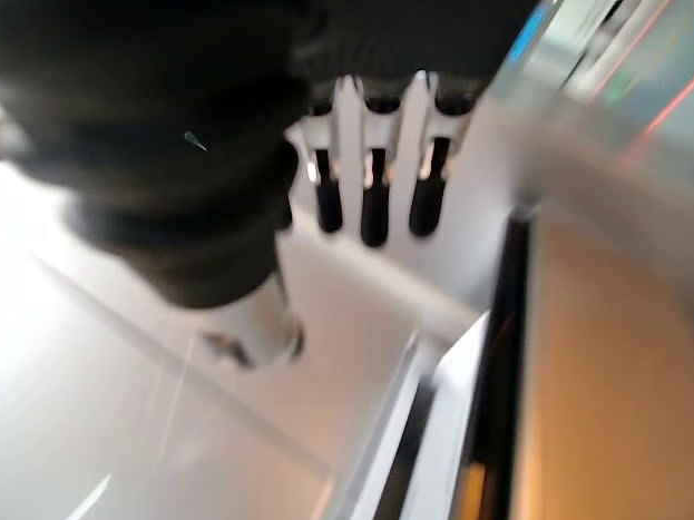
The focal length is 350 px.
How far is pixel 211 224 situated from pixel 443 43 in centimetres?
8.2

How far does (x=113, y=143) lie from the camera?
0.223 ft

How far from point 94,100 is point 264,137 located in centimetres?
4.4

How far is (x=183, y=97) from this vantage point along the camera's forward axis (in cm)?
7.7

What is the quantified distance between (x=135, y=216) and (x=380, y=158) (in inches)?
4.20

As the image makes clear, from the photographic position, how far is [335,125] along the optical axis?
152mm

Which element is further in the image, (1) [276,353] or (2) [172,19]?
(1) [276,353]

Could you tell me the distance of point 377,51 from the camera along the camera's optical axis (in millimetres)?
95

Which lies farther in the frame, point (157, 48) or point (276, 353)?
point (276, 353)

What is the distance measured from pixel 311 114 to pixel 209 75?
0.210ft

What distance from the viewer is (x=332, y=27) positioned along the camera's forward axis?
0.09 meters

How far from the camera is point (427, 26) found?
0.09m

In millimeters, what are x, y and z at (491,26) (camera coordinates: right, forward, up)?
(36, 92, 58)

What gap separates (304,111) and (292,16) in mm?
27

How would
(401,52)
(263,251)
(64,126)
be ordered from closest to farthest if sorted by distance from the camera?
1. (64,126)
2. (401,52)
3. (263,251)

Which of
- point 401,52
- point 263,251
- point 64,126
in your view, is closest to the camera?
point 64,126

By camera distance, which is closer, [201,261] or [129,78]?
[129,78]

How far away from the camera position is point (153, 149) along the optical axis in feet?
0.28

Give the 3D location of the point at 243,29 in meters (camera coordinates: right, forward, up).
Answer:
(-0.022, 0.077, 0.049)

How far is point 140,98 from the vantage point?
0.215ft

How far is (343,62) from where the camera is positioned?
97 mm

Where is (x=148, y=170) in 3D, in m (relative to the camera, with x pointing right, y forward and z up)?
(-0.051, 0.088, 0.023)

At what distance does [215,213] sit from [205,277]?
0.03m
